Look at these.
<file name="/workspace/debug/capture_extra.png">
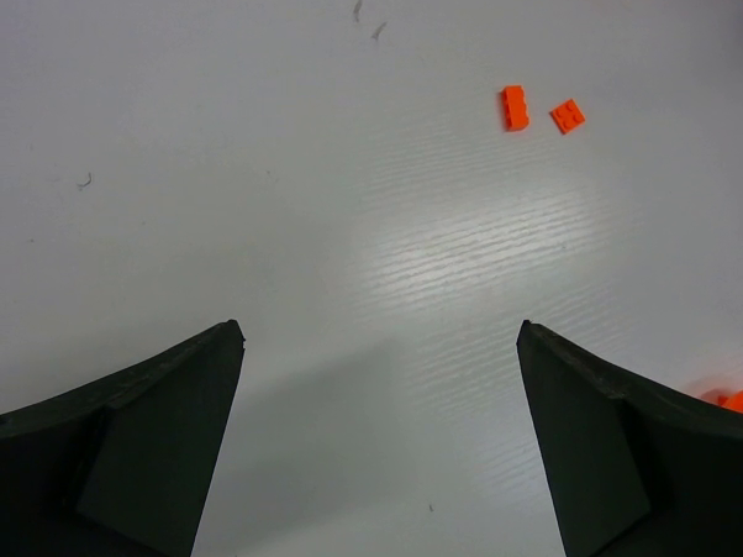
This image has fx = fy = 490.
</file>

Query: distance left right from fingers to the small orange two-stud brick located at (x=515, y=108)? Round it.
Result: right: 7 cm
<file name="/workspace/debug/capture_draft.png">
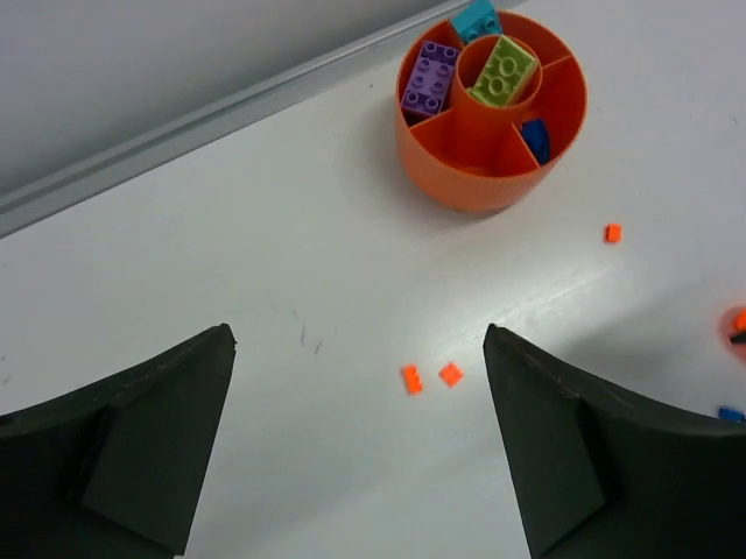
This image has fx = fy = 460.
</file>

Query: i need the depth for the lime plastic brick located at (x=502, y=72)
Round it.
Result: 34 cm
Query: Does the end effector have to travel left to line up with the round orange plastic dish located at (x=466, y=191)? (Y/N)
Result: N
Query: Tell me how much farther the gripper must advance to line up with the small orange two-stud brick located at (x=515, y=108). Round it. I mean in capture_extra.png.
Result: 17 cm
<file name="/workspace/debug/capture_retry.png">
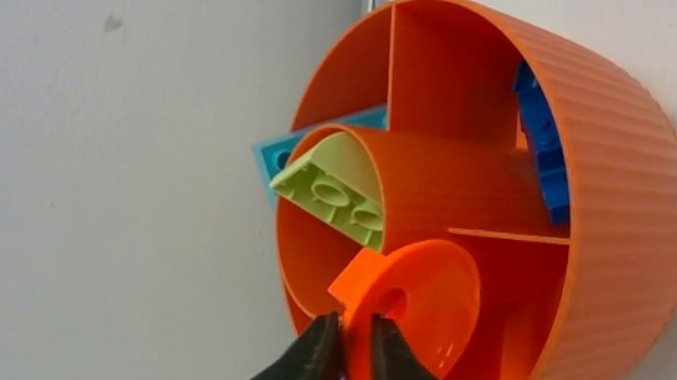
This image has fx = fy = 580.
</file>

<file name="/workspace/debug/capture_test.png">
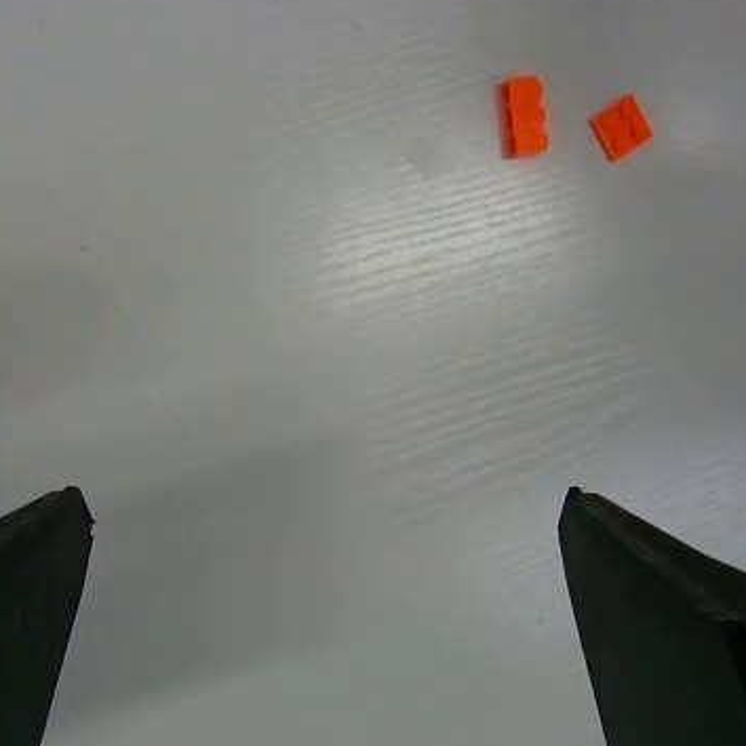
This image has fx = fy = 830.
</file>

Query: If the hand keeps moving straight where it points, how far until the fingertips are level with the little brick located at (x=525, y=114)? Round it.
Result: 16 cm
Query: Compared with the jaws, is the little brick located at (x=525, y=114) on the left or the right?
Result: right
